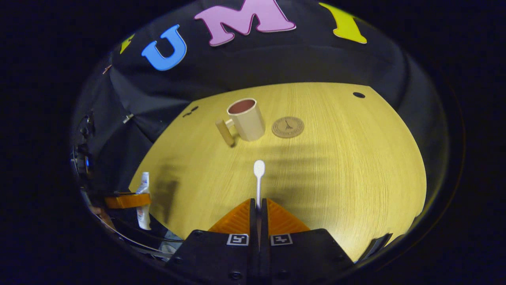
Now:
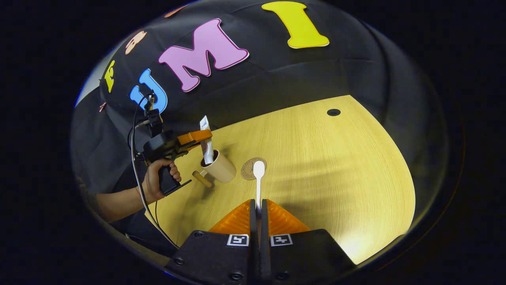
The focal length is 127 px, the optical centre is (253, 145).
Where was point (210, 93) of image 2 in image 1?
[239, 51]
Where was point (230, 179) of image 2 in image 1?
[258, 137]
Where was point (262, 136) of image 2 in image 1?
[291, 101]
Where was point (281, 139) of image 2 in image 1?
[313, 107]
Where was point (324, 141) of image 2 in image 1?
[353, 116]
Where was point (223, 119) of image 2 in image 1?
[242, 81]
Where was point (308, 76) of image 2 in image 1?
[341, 61]
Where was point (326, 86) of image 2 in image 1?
[353, 74]
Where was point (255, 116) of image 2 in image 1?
[279, 83]
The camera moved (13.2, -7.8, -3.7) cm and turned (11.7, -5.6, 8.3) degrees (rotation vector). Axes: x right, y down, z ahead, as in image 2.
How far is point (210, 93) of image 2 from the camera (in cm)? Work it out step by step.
Match in image 1: (239, 51)
Lens distortion: too large to triangulate
Depth by eye ≈ 52.6 cm
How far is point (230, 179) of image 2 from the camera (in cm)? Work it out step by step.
Match in image 1: (258, 137)
Lens distortion: too large to triangulate
Depth by eye ≈ 39.6 cm
